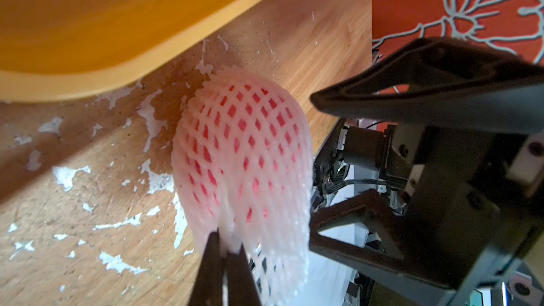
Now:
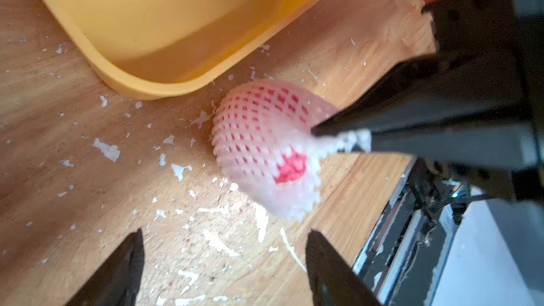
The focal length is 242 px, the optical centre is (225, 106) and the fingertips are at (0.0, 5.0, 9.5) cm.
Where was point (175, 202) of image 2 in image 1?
[54, 225]
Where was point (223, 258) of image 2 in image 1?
[124, 280]
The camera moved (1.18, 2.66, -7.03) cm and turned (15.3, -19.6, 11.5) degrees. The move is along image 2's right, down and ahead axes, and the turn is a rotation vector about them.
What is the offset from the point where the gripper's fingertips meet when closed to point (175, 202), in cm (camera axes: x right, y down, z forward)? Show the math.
Match in image 1: (54, 225)
Lens distortion: small
Without the rotation = (54, 225) rotated by (-15.3, 19.6, -11.5) degrees = (170, 318)
Disparity in y = 318 − 202 = 116 px
Pixels from centre = 318 − 106 = 212 px
Depth = (focal length × move down − pixels from centre × move ahead) ÷ disparity = (242 × 2.66 − 212 × (-7.03)) ÷ 116 = (643.72 − (-1490.36)) ÷ 116 = 2134.08 ÷ 116 = 18.4 cm
Right of the camera ≈ -3.8 cm
Down from the camera ≈ 6.9 cm
Offset = (right, down, depth) − fingertips = (-3.8, 6.9, 18.4) − (0.0, 5.0, 9.5) = (-3.8, 1.9, 8.9) cm
Between the fingers? no
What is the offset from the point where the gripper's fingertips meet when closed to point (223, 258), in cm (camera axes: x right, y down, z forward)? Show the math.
Match in image 1: (124, 280)
Lens distortion: small
Without the rotation = (124, 280) rotated by (-15.3, 19.6, -11.5) degrees = (248, 400)
Disparity in y = 400 − 258 = 142 px
Pixels from centre = 400 − 106 = 294 px
Depth = (focal length × move down − pixels from centre × move ahead) ÷ disparity = (242 × 2.66 − 294 × (-7.03)) ÷ 142 = (643.72 − (-2066.82)) ÷ 142 = 2710.54 ÷ 142 = 19.1 cm
Right of the camera ≈ -0.2 cm
Down from the camera ≈ 11.3 cm
Offset = (right, down, depth) − fingertips = (-0.2, 11.3, 19.1) − (0.0, 5.0, 9.5) = (-0.2, 6.3, 9.6) cm
Between the fingers? no
